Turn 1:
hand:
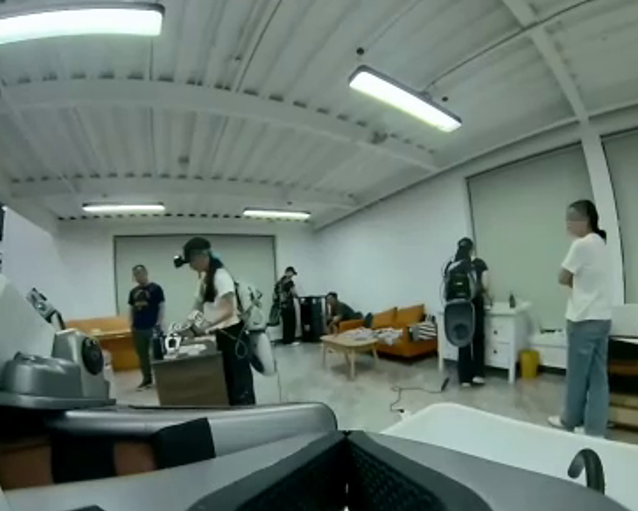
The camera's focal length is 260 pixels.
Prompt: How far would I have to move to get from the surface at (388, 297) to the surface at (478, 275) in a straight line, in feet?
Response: 7.1 ft.

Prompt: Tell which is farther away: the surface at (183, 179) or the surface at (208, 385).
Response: The surface at (183, 179).

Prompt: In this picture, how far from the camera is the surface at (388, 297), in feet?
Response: 14.3 ft.

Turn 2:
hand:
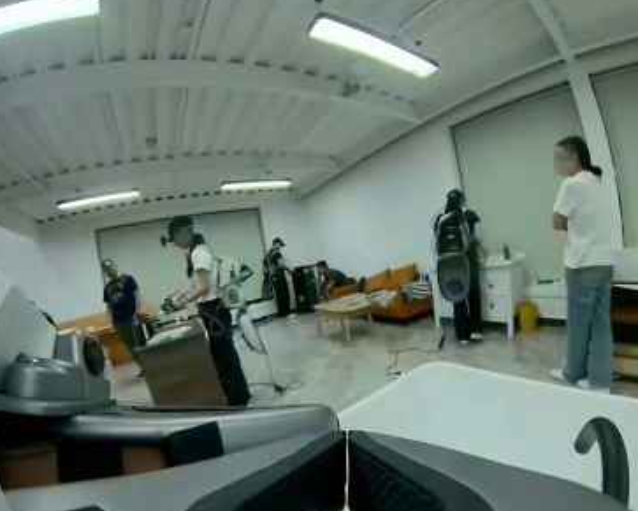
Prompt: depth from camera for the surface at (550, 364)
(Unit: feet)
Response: 4.8 ft.

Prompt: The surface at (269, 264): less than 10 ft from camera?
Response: No.

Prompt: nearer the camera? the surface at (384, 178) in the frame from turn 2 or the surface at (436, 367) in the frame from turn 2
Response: The surface at (436, 367) in the frame from turn 2.

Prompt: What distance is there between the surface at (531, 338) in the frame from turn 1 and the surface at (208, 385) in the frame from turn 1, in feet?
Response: 10.4 ft.

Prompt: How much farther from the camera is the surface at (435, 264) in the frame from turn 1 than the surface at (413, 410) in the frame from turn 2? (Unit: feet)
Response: 9.3 ft.

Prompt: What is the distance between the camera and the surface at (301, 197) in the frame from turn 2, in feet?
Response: 19.2 ft.

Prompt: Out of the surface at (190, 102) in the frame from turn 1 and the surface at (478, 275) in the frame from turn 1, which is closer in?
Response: The surface at (190, 102) in the frame from turn 1.

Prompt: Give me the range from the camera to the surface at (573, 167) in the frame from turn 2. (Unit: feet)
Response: 3.8 ft.

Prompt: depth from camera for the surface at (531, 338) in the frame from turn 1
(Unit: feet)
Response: 7.5 ft.

